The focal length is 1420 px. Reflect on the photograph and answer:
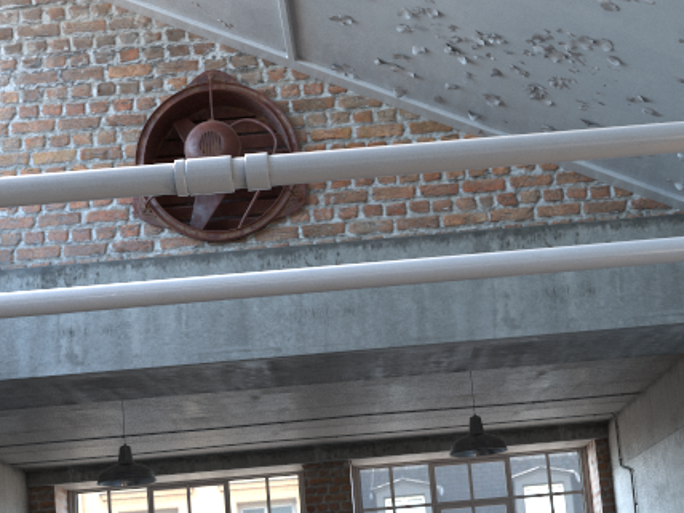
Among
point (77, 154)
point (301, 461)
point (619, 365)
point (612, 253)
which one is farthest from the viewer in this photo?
point (301, 461)

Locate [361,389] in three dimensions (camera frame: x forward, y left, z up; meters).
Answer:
(12.73, -0.18, -1.20)

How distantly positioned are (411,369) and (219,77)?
2213mm

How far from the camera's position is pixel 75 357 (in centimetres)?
840

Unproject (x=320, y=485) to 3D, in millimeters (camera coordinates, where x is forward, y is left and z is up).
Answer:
(16454, 253, -2675)

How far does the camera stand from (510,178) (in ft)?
28.5

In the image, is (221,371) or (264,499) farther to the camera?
(264,499)

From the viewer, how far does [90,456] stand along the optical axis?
620 inches

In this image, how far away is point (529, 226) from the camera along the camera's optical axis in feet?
27.9

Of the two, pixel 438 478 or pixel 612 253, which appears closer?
pixel 612 253

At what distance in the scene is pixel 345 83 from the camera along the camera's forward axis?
8.78 meters

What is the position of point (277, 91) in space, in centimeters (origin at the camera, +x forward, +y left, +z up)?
(889, 40, 101)

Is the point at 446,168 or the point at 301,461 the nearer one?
the point at 446,168

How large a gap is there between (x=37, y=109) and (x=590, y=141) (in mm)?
5614

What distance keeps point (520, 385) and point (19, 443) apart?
5.09 meters

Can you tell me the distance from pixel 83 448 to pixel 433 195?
7.58m

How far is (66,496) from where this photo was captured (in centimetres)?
1711

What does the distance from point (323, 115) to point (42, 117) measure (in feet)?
5.68

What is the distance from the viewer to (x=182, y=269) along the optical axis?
8509 mm

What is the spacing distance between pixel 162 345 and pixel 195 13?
202 centimetres

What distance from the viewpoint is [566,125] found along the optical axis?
8.12 metres

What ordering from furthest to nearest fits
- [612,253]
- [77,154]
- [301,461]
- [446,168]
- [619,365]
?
1. [301,461]
2. [619,365]
3. [77,154]
4. [612,253]
5. [446,168]

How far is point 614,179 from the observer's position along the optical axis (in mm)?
8559
